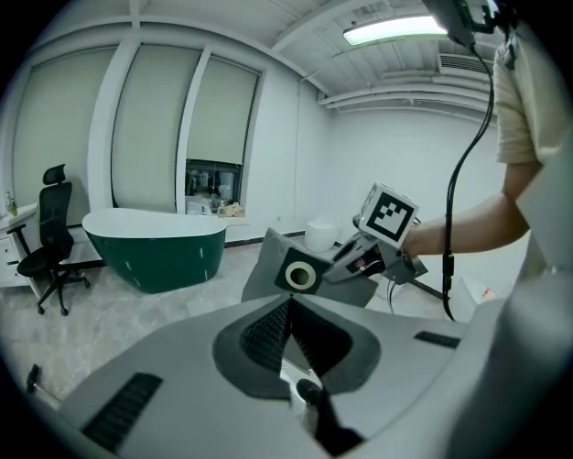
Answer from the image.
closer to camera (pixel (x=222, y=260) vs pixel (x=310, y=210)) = Pixel (x=222, y=260)
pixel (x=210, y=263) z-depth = 1.2m
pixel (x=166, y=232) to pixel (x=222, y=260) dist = 0.7m
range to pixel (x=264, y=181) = 1.9m
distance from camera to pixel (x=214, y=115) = 1.3m
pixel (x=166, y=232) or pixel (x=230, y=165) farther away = Pixel (x=230, y=165)
